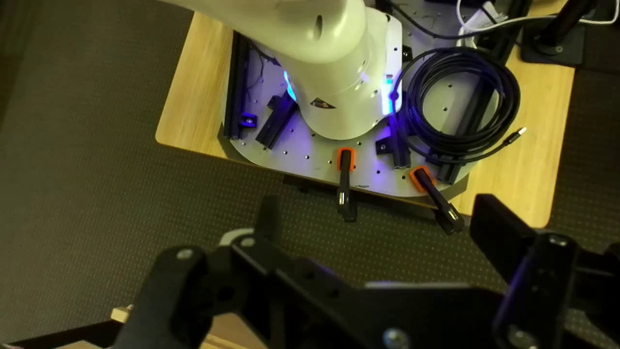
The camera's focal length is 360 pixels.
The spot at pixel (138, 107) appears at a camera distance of 168.6 centimeters.
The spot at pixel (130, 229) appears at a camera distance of 155.7 centimeters.
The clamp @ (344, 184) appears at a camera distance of 56.2 centimeters.
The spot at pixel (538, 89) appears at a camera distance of 55.6 centimeters.
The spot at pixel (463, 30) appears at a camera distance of 56.3 centimeters.
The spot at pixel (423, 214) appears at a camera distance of 129.1 centimeters.
